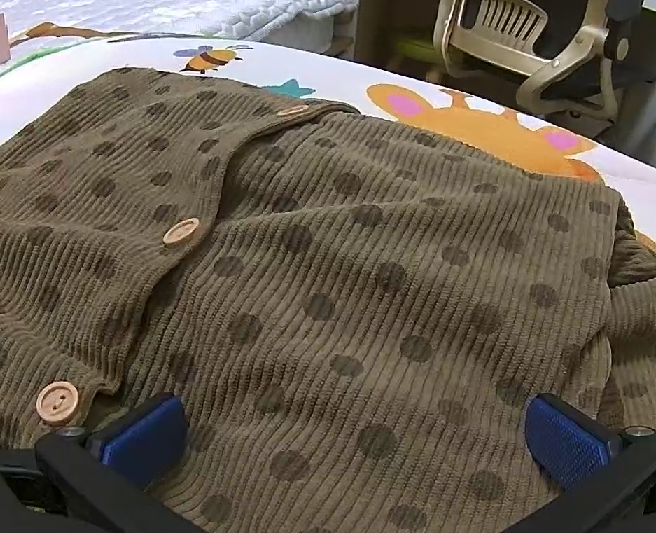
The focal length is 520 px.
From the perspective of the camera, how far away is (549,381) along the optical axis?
0.139 m

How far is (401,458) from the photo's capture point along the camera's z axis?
12.2 cm

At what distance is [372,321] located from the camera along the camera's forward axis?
153mm

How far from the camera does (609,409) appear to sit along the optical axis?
150 millimetres

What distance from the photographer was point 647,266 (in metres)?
0.187

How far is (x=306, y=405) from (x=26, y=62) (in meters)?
0.574

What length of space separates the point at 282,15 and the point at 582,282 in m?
0.844

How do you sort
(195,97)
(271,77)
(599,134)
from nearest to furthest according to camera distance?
(195,97)
(271,77)
(599,134)

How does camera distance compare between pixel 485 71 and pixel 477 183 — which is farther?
pixel 485 71

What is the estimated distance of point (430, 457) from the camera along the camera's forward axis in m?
0.122

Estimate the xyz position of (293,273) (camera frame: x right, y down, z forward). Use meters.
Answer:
(-0.011, 0.002, 0.161)

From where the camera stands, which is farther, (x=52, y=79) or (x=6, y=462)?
(x=52, y=79)

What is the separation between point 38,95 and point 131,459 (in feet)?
1.350

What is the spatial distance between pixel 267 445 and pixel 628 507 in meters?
0.088

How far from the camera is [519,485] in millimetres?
116

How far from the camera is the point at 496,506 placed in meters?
0.113

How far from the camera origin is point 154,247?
0.165m

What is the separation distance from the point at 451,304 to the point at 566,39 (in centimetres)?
106.6

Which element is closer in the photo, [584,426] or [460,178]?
[584,426]

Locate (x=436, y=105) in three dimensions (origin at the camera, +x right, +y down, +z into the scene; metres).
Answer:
(0.082, -0.124, 0.380)

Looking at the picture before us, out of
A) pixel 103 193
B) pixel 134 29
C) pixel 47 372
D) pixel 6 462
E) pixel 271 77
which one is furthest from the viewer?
pixel 134 29

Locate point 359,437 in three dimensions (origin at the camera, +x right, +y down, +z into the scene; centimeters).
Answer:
(0.8, 4.3, 12.5)

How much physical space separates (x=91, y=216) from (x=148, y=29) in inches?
23.06
